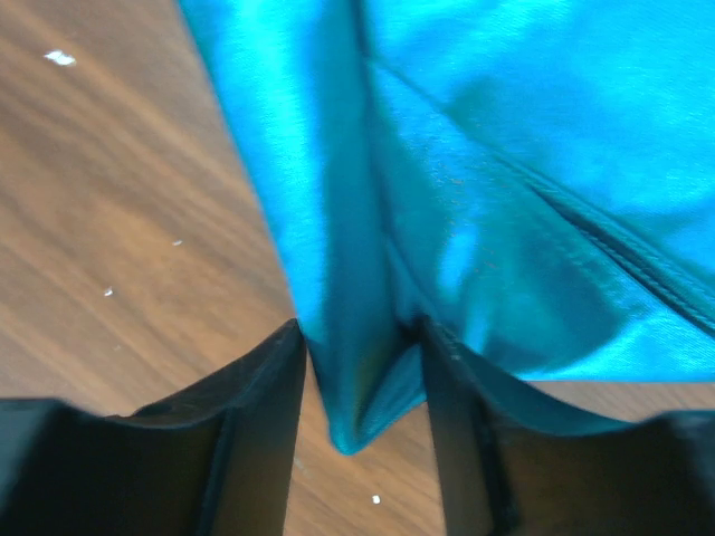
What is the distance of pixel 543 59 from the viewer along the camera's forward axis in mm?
108

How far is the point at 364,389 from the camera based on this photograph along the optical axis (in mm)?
134

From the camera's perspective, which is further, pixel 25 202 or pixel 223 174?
pixel 25 202

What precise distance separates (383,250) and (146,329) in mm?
118

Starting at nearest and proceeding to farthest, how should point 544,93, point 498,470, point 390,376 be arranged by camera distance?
1. point 498,470
2. point 544,93
3. point 390,376

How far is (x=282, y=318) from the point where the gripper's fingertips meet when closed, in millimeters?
36

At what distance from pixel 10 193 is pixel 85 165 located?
41mm

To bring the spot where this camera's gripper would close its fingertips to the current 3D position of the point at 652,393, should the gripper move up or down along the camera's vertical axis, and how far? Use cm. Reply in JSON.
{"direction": "down", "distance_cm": 2.2}

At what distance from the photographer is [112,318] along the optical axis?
189mm

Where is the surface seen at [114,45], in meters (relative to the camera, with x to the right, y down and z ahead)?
(-0.077, -0.070, 0.132)

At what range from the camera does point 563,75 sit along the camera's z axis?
108 millimetres

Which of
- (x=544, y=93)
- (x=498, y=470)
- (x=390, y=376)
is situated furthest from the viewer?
(x=390, y=376)

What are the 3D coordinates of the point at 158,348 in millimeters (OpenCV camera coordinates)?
(-91, 32, 191)

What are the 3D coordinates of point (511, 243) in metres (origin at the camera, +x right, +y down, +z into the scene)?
(0.041, -0.009, 0.126)

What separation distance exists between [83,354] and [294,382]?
0.137 meters

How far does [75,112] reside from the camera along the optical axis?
0.477 feet

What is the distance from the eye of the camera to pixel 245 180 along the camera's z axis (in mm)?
143

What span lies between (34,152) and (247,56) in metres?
0.107

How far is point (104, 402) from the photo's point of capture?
219 mm

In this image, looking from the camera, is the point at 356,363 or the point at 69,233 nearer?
the point at 356,363

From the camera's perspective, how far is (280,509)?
0.358 ft

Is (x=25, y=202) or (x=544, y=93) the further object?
(x=25, y=202)

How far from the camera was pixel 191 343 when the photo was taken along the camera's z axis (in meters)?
0.185

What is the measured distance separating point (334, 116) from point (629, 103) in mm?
73

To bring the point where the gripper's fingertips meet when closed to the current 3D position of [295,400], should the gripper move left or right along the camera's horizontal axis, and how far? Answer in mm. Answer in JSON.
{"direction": "left", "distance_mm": 20}

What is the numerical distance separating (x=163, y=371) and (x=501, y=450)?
0.175 m

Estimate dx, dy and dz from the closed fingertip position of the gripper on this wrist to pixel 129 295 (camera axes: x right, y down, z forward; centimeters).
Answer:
(-9.6, -1.0, 3.0)
